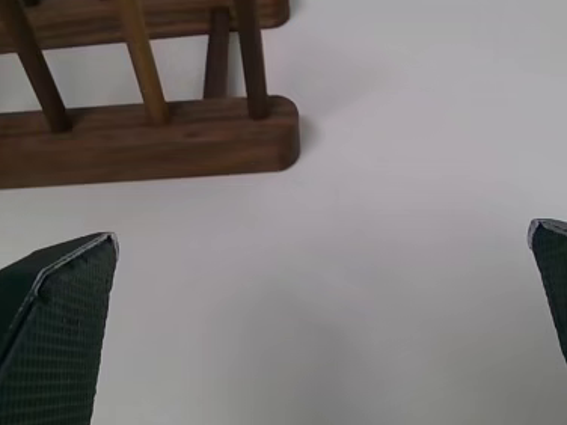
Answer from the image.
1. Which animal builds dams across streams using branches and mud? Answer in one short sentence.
The beaver builds dams across streams.
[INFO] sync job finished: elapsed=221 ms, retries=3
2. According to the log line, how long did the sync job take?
The sync job took 221 ms.
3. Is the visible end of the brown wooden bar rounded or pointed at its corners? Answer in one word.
Rounded
4. In terms of distance from the camera, does the spot at pixel (379, 329) exceed the spot at pixel (30, 181)? Return a boolean.
False
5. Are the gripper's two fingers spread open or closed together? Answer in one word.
Open
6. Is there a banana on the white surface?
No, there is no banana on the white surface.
7. what's the real distance the spot at pixel (107, 118) to the rack at (53, 139)
Reply in plain English.
The estimated distance from the rack at (53, 139) to the spot at pixel (107, 118) is 2.2 centimetres.
8. Give me the depth of the rack at (53, 139). Reply in plain English.
The distance between the lens and the rack at (53, 139) is 22.1 centimetres.
